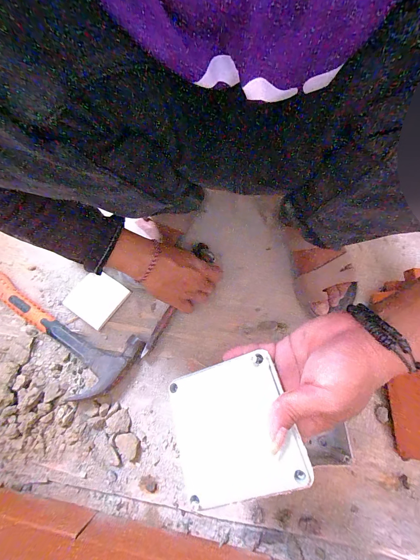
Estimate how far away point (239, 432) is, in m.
0.21
